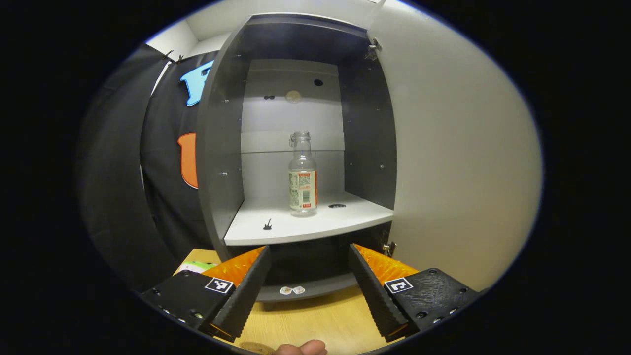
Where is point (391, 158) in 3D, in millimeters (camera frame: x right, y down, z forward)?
(167, -52, 310)

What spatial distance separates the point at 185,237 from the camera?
541 millimetres

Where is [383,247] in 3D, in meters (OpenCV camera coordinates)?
(0.159, 0.175, 0.304)

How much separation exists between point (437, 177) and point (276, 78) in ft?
1.863

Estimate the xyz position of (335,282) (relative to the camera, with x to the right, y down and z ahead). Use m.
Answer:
(0.053, 0.280, 0.302)

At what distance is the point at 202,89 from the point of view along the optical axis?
14.6 cm

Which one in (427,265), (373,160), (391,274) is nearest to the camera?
(391,274)

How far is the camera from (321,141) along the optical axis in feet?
1.623

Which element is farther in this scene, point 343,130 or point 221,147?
point 343,130

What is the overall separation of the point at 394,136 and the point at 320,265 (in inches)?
16.09

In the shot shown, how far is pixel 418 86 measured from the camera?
18.8cm

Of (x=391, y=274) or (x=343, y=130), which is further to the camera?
(x=343, y=130)

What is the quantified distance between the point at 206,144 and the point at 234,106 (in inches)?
8.22

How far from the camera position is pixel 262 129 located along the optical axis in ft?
1.450

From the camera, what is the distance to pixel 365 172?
41.6 centimetres

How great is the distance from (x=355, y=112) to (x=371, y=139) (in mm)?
130

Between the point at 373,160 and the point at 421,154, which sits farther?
the point at 373,160

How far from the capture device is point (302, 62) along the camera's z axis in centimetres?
44.9

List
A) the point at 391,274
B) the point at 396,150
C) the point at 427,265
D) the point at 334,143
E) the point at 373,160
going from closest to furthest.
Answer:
the point at 391,274
the point at 427,265
the point at 396,150
the point at 373,160
the point at 334,143

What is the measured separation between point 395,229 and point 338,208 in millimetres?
144

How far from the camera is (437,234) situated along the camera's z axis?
0.625 feet

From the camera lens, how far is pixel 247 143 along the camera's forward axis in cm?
43.3

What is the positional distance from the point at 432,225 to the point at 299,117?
0.484 metres
